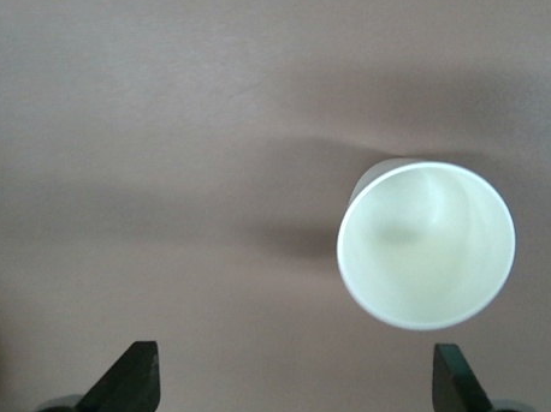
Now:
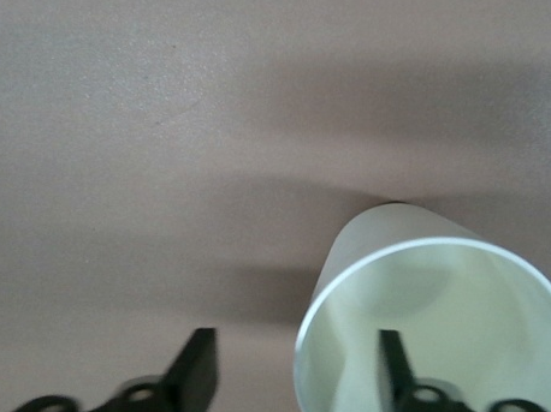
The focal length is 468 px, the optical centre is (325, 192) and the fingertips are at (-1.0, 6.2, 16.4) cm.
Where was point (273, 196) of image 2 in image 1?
[311, 152]
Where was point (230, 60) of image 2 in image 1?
[284, 52]
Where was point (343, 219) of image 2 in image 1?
[362, 168]
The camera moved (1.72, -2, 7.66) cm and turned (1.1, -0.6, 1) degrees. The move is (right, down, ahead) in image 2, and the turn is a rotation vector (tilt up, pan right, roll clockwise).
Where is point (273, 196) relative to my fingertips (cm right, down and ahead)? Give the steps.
Match in image 1: (311, 152)
Lens distortion: small
Without the rotation = (311, 152) rotated by (-1.1, 0.6, -1) degrees = (315, 161)
Disparity in x = 315 - 273 = 42 px
Pixels from centre = 315 - 325 = -10 px
Depth = (focal length × move right - pixels from centre × move ahead) / disparity = (468 × 1.72 - (-10) × 7.66) / 42 = (804.96 - (-76.6)) / 42 = 881.56 / 42 = 21.0 cm
Right of the camera = (x - centre x) × depth / focal length = (273 - 325) × 21.0 / 468 = -2.3 cm
Down from the camera = (y - centre y) × depth / focal length = (196 - 192) × 21.0 / 468 = 0.2 cm
From the fingertips = (right, down, depth) - fingertips = (-2.3, 0.2, 21.0) - (-1.0, 6.2, 16.4) = (-1.3, -6.0, 4.6) cm
Is that point where the fingertips would close? no
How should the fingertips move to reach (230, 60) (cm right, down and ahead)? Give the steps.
Match in image 1: (284, 52)
Lens distortion: small
Without the rotation = (284, 52) rotated by (-1.1, 0.6, -1) degrees = (287, 63)
Disparity in x = 287 - 230 = 57 px
Pixels from centre = 287 - 325 = -38 px
Depth = (focal length × move right - pixels from centre × move ahead) / disparity = (468 × 1.72 - (-38) × 7.66) / 57 = (804.96 - (-291.08)) / 57 = 1096.04 / 57 = 19.2 cm
Right of the camera = (x - centre x) × depth / focal length = (230 - 325) × 19.2 / 468 = -3.9 cm
Down from the camera = (y - centre y) × depth / focal length = (60 - 192) × 19.2 / 468 = -5.4 cm
From the fingertips = (right, down, depth) - fingertips = (-3.9, -5.4, 19.2) - (-1.0, 6.2, 16.4) = (-2.9, -11.6, 2.8) cm
Is that point where the fingertips would close? no
